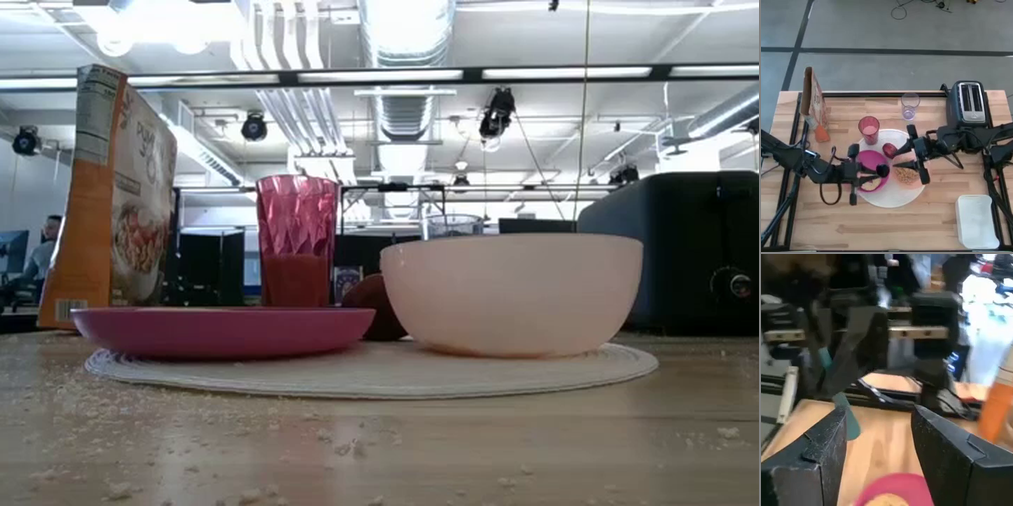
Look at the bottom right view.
**Question:** How far is the magenta bowl at x=893, y=490 from the fingertips, broken down into sideways, up-down and forward-back?
a: left by 34 mm, then up by 274 mm, then forward by 216 mm
b: left by 34 mm, then down by 274 mm, then forward by 216 mm
c: right by 34 mm, then up by 274 mm, then forward by 216 mm
d: right by 34 mm, then down by 274 mm, then forward by 216 mm
**Answer:** d: right by 34 mm, then down by 274 mm, then forward by 216 mm

